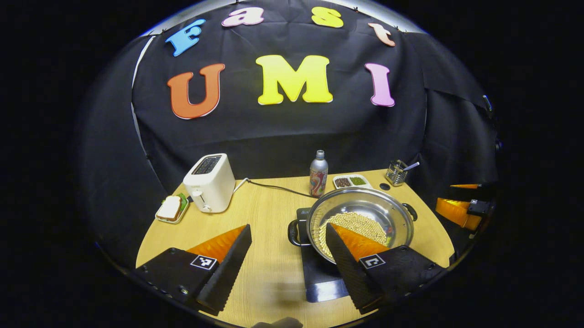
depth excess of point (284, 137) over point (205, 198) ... 10 cm
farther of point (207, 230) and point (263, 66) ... point (263, 66)
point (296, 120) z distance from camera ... 21 cm
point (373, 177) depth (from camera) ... 20 cm
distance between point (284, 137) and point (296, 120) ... 3 cm
